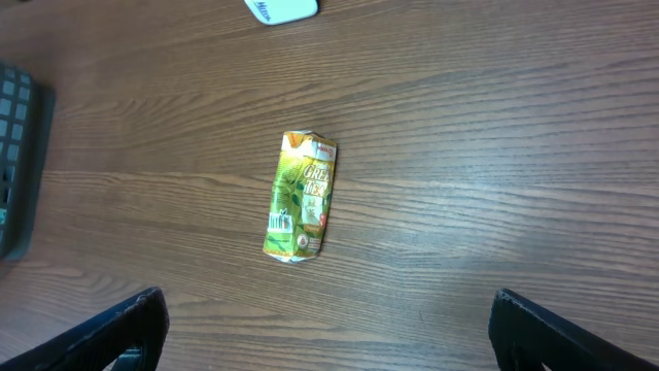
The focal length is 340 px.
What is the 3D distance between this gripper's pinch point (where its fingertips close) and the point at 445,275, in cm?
26.9

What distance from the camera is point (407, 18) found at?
38.7 cm

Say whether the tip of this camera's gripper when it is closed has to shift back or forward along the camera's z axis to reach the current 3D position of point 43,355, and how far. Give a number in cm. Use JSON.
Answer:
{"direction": "back", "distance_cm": 3.6}

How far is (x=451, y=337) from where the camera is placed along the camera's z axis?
1.048 ft

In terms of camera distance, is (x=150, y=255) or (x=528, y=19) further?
(x=150, y=255)

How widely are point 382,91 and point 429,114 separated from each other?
6.2 centimetres

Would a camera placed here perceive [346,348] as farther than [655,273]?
Yes

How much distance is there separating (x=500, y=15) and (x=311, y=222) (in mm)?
295

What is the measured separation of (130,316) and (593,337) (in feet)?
0.329

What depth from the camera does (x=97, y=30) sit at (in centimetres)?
62.0

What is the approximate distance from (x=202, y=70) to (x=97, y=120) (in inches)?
9.25

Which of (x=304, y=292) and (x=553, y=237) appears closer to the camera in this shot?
(x=553, y=237)

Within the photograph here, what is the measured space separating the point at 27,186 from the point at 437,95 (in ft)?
2.315

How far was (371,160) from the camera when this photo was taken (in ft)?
1.239

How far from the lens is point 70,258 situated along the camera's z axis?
1.804 ft

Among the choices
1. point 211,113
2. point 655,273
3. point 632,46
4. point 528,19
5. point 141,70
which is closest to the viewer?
point 655,273

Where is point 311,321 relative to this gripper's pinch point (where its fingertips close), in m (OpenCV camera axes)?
(-0.017, 0.120, 0.281)

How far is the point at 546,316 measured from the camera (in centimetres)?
7.4

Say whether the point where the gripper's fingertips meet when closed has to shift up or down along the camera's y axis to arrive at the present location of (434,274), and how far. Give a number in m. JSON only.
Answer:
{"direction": "down", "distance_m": 0.056}

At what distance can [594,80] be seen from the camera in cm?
30.7

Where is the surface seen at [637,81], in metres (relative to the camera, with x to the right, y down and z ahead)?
(0.277, -0.091, 0.295)

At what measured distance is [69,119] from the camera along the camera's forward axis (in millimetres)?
610

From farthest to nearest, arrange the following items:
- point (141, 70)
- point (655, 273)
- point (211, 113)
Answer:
point (141, 70) > point (211, 113) > point (655, 273)

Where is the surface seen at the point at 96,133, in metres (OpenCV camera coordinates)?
(-0.399, -0.087, 0.574)

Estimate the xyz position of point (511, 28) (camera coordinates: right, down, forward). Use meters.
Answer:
(0.191, -0.160, 0.342)

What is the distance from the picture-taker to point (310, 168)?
35.4cm
